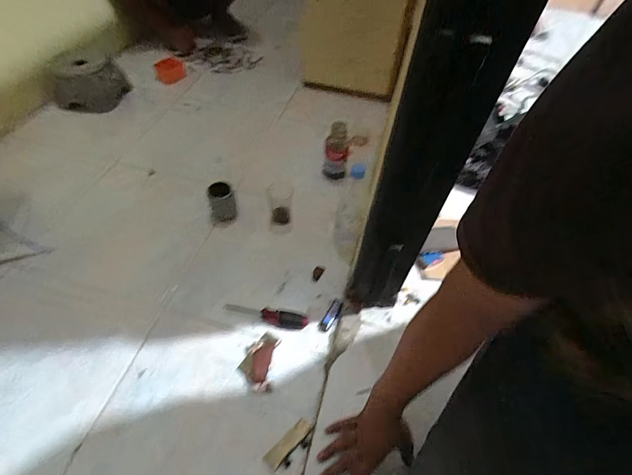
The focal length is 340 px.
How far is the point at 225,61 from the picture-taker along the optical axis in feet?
4.779

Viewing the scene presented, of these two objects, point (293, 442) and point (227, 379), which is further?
point (227, 379)

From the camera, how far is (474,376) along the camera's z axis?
46.7 cm

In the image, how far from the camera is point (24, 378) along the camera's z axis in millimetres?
653

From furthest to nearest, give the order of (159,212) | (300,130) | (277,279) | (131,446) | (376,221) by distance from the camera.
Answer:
(300,130) > (159,212) > (277,279) > (131,446) > (376,221)

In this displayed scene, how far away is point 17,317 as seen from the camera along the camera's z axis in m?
0.760

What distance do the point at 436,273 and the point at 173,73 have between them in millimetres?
1303

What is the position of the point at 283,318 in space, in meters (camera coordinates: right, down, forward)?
(-0.072, 0.180, 0.752)

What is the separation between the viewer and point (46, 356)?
0.675 m

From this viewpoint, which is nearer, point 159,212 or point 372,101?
point 159,212

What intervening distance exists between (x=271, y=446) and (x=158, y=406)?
228 mm

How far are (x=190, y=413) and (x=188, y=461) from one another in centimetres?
7.7

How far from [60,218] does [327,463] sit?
886mm

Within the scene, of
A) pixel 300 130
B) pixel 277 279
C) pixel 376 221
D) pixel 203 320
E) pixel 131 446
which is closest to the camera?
pixel 376 221

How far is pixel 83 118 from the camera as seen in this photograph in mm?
1129

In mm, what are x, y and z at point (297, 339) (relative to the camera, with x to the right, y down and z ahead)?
(-39, 223, 741)

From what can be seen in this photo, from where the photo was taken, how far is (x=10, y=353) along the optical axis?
2.215 ft

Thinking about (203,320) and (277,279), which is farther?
(277,279)

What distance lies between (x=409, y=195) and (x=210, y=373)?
20.72 inches

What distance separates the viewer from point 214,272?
0.828 meters

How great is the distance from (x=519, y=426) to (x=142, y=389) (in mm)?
645

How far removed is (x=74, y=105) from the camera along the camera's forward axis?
1158 millimetres

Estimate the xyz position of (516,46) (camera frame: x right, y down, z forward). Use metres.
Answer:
(0.198, -0.189, 0.336)
